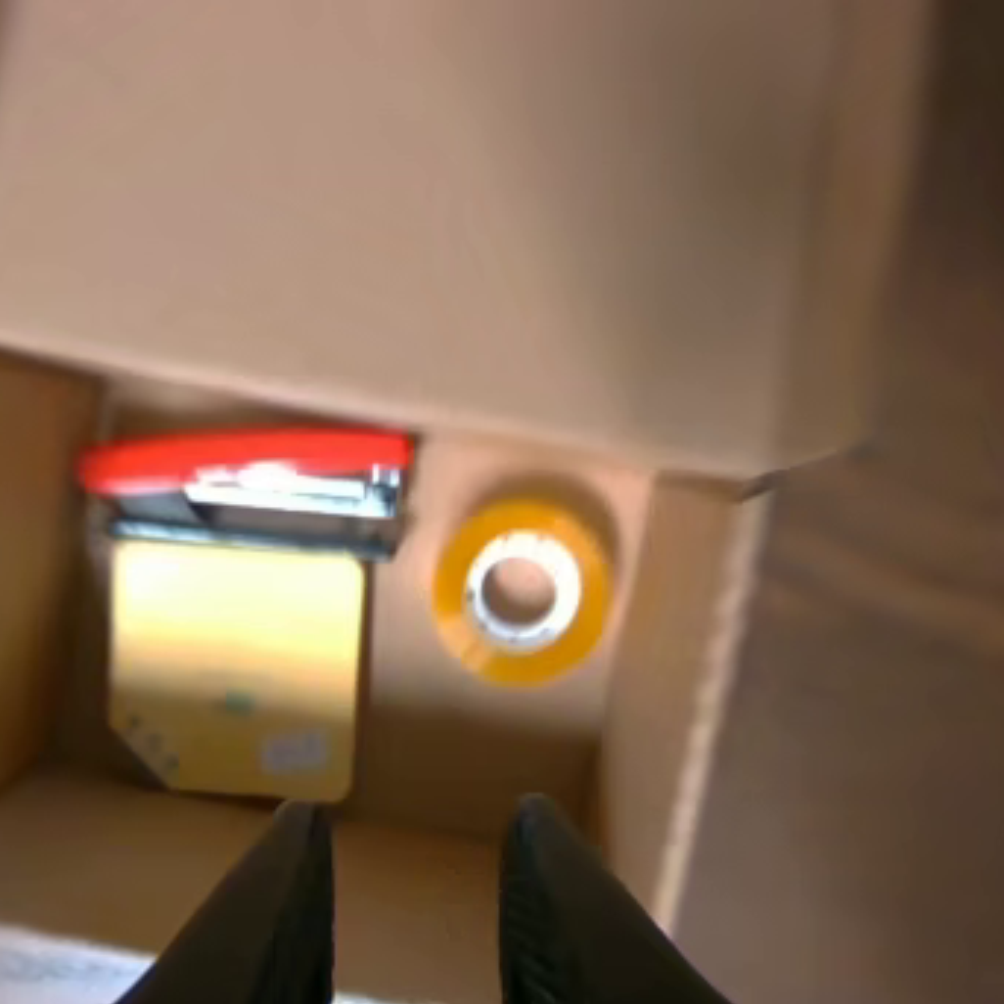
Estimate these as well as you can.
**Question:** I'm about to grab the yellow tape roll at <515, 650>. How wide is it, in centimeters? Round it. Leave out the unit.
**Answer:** 5

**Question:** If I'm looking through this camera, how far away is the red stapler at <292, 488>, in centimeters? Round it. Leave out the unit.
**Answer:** 30

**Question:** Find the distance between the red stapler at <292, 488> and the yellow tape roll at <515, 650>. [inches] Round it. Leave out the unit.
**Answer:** 3

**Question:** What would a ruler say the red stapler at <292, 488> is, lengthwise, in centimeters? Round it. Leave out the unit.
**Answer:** 10

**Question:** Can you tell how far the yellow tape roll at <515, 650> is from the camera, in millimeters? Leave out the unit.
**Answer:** 299

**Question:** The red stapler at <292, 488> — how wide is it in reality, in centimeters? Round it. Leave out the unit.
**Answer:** 4

